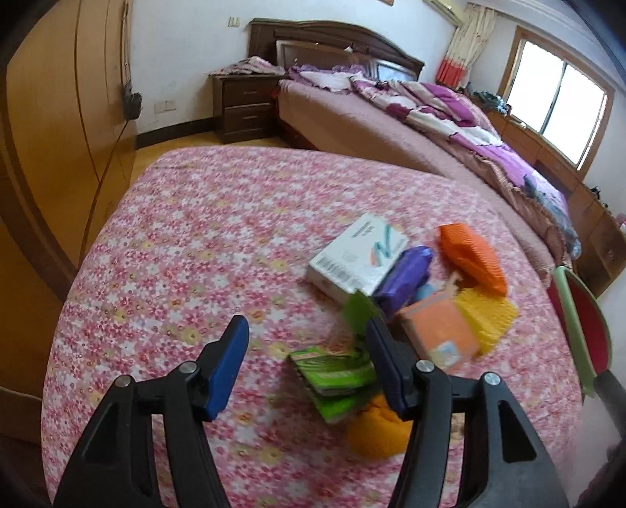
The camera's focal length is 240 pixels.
<question>Q: distance between the purple wrapper at (403,273) and the orange box at (438,332)? Reply in plain English.</question>
<answer>Straight line: 6.0 centimeters.</answer>
<question>the camera and the nightstand at (243,105) less than 75 centimeters apart? (Y/N)</question>
<answer>N</answer>
<question>I'd like the distance from the camera to the green packet at (336,375). Reply in plain English.</question>
<answer>About 11.0 centimeters.</answer>
<question>How far away from the viewer does the purple wrapper at (403,273) sit? Reply in plain English.</question>
<answer>Around 16.1 centimeters.</answer>
<question>Is distance camera to the pink floral cloth at (187,242) smaller than 10 centimeters? (Y/N)</question>
<answer>N</answer>
<question>Out of the spot at pixel (116,240) and the orange box at (438,332), which one is the farther away? Reply in plain English.</question>
<answer>The spot at pixel (116,240) sits farther back.</answer>
<question>Roughly how far is the white box at (356,254) from the green packet at (336,375) in the actual scene? Reply in plain English.</question>
<answer>Close to 9.7 centimeters.</answer>
<question>i need the depth for the white box at (356,254)
Reply in plain English.</question>
<answer>Around 18.2 centimeters.</answer>
